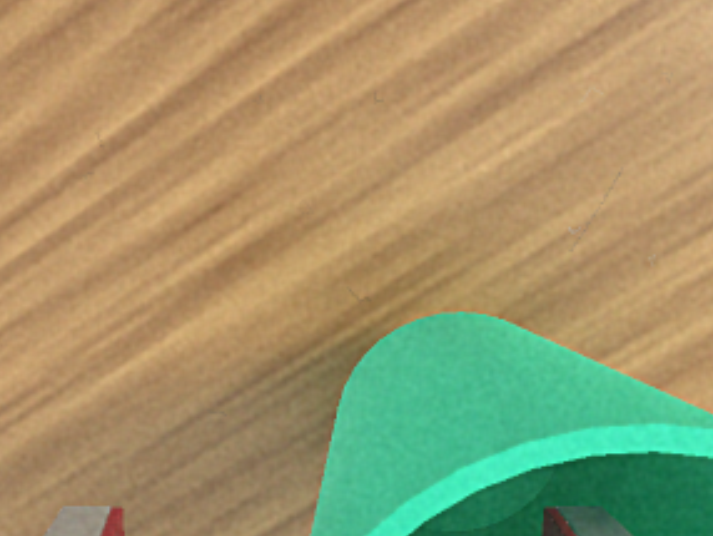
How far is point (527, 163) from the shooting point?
0.673ft

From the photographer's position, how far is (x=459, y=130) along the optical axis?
0.666 feet

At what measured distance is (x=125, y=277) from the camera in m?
0.203

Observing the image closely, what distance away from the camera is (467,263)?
0.681 ft

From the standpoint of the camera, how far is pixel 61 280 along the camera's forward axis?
0.664 feet

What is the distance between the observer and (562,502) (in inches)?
8.00
